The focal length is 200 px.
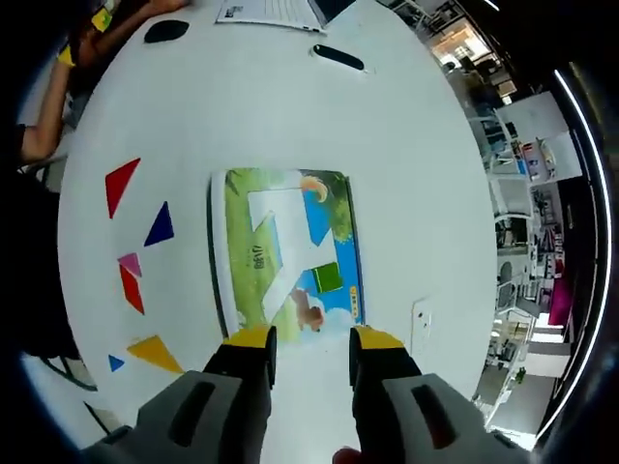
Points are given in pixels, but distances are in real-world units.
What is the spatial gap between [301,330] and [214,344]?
0.108 m

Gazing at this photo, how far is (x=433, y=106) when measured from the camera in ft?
1.510

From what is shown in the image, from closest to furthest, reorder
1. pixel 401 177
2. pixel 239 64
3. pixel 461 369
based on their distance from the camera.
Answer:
pixel 239 64
pixel 401 177
pixel 461 369

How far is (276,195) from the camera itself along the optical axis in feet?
0.731

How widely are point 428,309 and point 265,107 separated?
0.461m

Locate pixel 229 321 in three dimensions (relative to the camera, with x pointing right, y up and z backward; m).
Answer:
(-0.085, -0.091, -0.185)

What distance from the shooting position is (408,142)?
364 mm

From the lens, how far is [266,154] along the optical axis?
0.243m

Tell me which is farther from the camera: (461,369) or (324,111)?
(461,369)

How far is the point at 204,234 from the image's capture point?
0.680ft

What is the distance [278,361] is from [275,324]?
2.72 inches

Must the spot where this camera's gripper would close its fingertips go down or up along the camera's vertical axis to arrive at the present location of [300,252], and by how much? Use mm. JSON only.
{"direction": "up", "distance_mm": 34}

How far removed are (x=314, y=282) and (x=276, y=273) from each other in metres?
0.046

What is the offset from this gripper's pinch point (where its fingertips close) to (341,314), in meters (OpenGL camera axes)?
(0.025, -0.045, -0.108)

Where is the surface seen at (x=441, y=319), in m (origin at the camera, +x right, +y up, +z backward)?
(0.292, -0.195, -0.364)

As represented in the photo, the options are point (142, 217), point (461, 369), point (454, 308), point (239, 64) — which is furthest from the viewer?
point (461, 369)

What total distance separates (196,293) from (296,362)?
155 millimetres

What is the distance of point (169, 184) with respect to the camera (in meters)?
0.193

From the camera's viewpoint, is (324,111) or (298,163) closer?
(298,163)

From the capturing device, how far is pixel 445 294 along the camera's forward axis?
37.2cm

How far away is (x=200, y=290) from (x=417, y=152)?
0.459 metres

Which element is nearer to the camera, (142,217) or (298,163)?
(142,217)

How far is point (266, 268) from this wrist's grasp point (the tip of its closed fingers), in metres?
0.102

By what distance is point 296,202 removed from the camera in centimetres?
23.1

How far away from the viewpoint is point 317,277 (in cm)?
23.0

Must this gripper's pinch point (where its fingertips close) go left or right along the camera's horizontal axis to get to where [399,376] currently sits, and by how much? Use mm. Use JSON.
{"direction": "right", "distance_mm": 22}

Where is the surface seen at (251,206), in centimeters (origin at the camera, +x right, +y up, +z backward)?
(-6.4, 2.9, -21.1)
